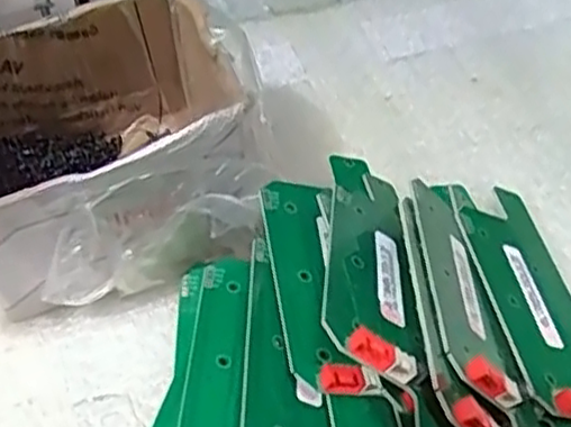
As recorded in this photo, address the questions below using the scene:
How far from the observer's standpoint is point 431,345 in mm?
243

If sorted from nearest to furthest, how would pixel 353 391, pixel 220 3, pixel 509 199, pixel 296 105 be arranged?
pixel 353 391 → pixel 509 199 → pixel 296 105 → pixel 220 3

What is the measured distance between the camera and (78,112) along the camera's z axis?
1.179ft

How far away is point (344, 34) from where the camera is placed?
0.437 meters

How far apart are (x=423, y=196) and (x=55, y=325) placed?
161mm

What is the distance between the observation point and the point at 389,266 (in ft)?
0.939

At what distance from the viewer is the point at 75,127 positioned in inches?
14.37

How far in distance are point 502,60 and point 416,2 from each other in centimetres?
6.7

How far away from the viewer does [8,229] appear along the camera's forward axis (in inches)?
10.87

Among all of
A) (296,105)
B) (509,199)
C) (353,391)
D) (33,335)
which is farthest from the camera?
(296,105)

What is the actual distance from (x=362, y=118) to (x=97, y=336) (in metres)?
0.177

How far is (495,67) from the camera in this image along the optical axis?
0.422 meters

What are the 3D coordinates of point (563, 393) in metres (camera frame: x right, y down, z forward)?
(0.097, 0.063, 0.274)

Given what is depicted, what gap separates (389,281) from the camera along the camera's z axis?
0.280m

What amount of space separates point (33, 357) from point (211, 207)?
0.317ft

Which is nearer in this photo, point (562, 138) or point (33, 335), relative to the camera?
point (33, 335)

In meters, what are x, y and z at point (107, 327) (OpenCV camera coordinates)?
(-0.075, 0.048, 0.322)

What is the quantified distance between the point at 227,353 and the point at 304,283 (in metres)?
0.038

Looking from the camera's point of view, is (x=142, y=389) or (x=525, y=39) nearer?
(x=142, y=389)

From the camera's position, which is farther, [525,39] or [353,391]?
[525,39]

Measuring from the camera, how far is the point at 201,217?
1.012 ft

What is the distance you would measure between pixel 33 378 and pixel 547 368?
197mm

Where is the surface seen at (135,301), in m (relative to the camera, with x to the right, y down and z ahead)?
(-0.064, 0.038, 0.328)
